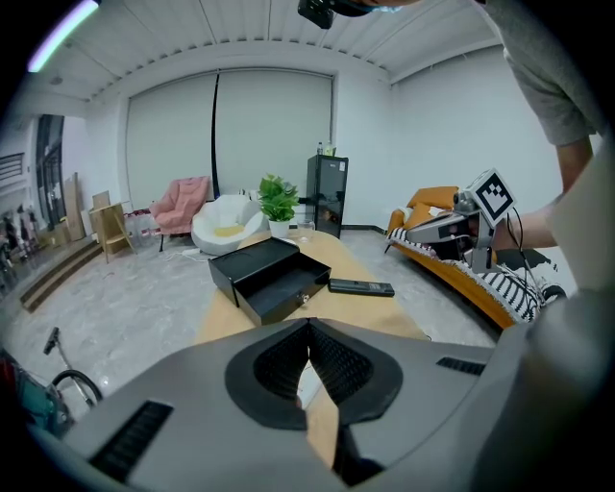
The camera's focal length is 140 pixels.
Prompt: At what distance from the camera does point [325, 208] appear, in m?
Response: Somewhere near 1.693 m.

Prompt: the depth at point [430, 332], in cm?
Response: Approximately 68.3 cm.

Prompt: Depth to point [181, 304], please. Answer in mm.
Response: Somewhere near 797 mm.

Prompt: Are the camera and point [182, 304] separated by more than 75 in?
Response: No

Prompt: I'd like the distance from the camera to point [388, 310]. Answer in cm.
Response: The depth is 33.5 cm.

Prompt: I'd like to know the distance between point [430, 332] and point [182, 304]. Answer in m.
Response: Approximately 1.668 m.

